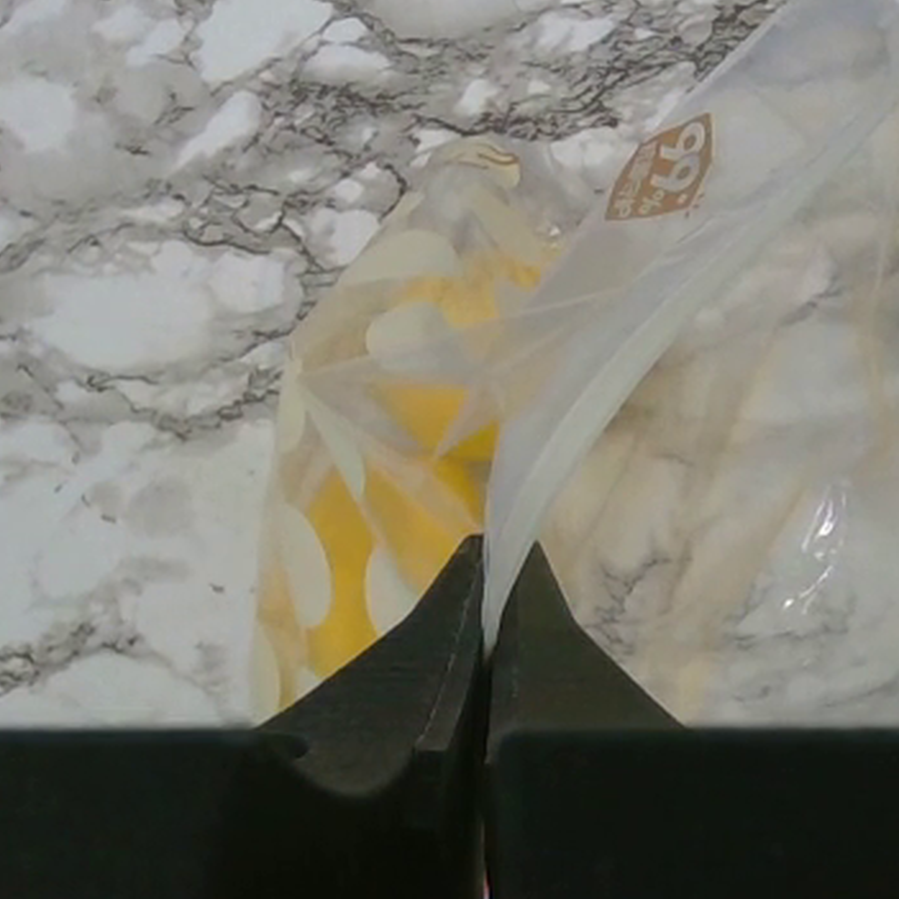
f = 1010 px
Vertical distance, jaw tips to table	7.7 in
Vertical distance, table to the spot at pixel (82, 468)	0.0 in
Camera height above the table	13.4 in
